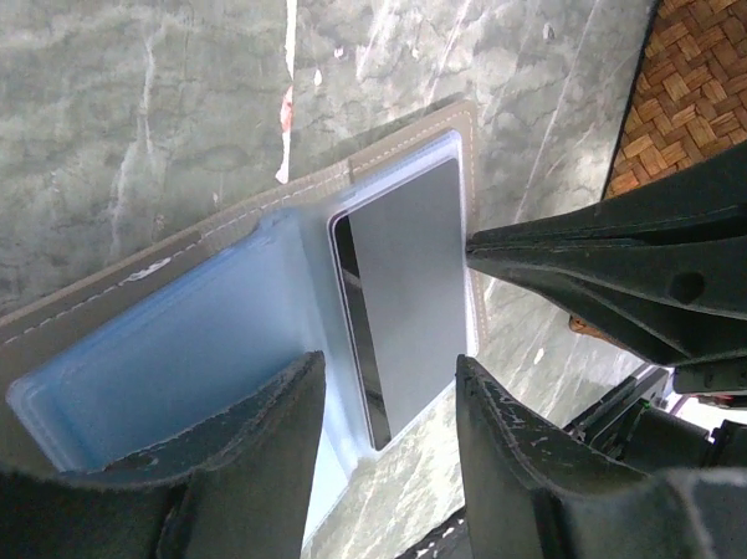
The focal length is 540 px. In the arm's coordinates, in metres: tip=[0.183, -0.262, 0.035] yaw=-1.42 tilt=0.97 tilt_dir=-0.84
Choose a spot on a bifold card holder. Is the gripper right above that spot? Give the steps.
Bifold card holder: pixel (322, 272)
Spot straight below the gripper: (356, 349)
Gap right in the image ≈ -0.009 m
Gap up in the image ≈ 0.027 m
Image right, in the arm's axes = (cos(yaw), sin(yaw)) = (cos(-1.42), sin(-1.42)) = (0.150, -0.989)
Image up, in the arm's axes = (-sin(yaw), cos(yaw)) = (0.989, 0.150)
Move = gap right × image right + gap up × image up = -0.009 × (0.150, -0.989) + 0.027 × (0.989, 0.150) = (0.025, 0.013) m
Target = tip + move = (0.183, -0.262) + (0.025, 0.013) = (0.208, -0.249) m
Distance to move = √(0.025² + 0.013²) = 0.028 m
Lined up (within 0.02 m)? 0.028 ≥ 0.02, so no
